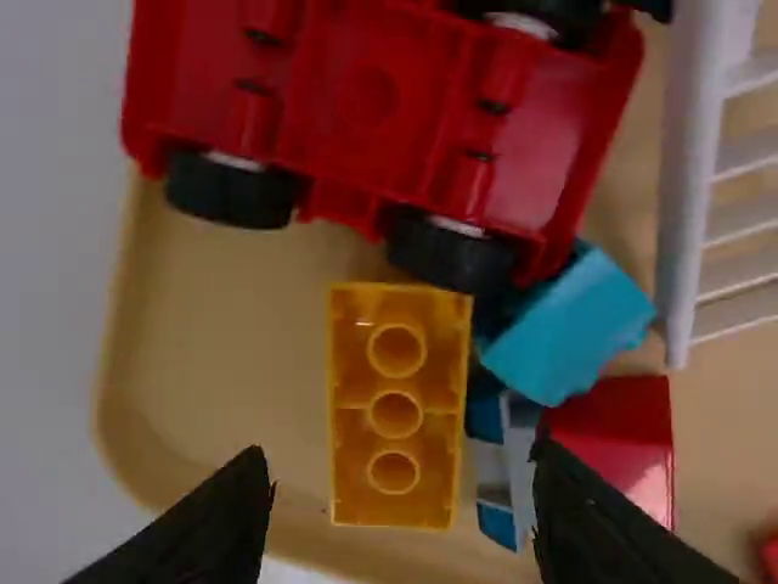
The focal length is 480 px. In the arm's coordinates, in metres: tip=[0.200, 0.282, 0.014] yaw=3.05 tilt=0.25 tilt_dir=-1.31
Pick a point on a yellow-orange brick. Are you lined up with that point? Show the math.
Yellow-orange brick: at (395, 405)
Spot straight below the gripper: (408, 422)
Gap right in the image ~ -0.004 m
Gap up in the image ~ 0.002 m
Image right, in the arm's axes = (cos(yaw), sin(yaw)) = (cos(3.05), sin(3.05)) = (-0.996, 0.091)
Image up, in the arm's axes = (-sin(yaw), cos(yaw)) = (-0.091, -0.996)
Move = gap right * image right + gap up * image up = -0.004 * (-0.996, 0.091) + 0.002 * (-0.091, -0.996) = (0.004, -0.002) m
New position = tip + move = (0.200, 0.282) + (0.004, -0.002) = (0.204, 0.280) m
Distance to move = sqrt(0.004**2 + (-0.002)**2) = 0.004 m
Lined up (within 0.02 m)? 0.004 < 0.02, so yes
